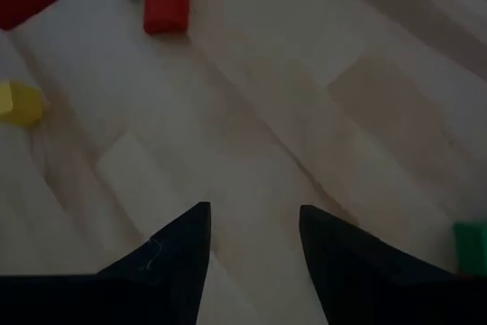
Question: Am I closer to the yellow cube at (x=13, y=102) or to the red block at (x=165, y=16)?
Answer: The red block.

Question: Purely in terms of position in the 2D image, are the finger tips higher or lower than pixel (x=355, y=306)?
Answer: Higher.

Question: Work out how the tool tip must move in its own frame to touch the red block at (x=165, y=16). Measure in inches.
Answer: 2.5 inches left, 3.3 inches up and 6.6 inches forward.

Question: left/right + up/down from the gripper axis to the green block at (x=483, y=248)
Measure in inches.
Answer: 4.8 inches right and 1.6 inches down.

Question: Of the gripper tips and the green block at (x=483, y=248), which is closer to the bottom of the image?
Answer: The green block at (x=483, y=248).

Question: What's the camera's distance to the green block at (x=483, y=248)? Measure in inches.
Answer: Roughly 6.1 inches.

